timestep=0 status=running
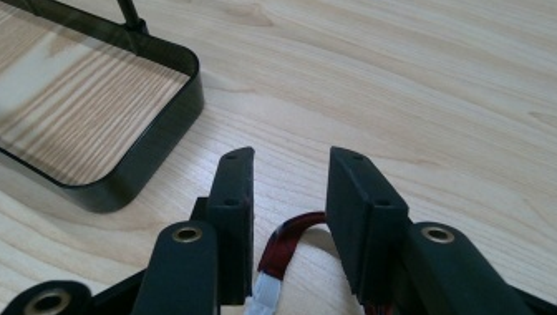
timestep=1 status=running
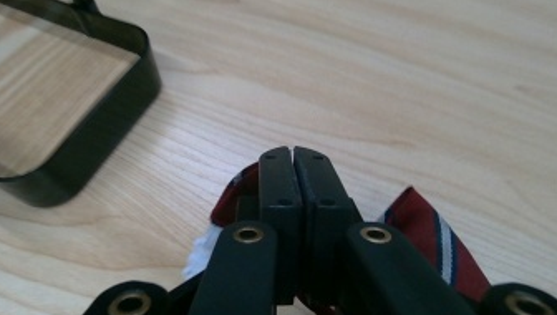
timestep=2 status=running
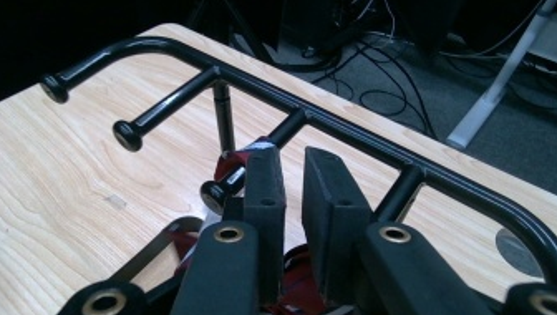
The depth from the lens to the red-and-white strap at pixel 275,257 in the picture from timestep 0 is 15.9 cm.
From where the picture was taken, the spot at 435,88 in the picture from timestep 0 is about 22.9 cm away.
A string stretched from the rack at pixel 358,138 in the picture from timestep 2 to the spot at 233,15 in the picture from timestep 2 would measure 143.8 cm.
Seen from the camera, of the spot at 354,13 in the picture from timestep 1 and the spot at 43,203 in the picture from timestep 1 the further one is the spot at 354,13 in the picture from timestep 1.
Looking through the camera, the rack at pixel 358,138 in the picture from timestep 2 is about 12.7 cm away.
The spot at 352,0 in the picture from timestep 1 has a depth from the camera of 23.9 cm.
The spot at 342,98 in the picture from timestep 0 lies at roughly 22.2 cm from the camera.
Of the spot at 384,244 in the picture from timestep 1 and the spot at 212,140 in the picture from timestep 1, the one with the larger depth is the spot at 212,140 in the picture from timestep 1.
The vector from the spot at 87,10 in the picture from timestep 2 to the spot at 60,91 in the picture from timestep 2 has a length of 99.9 cm.
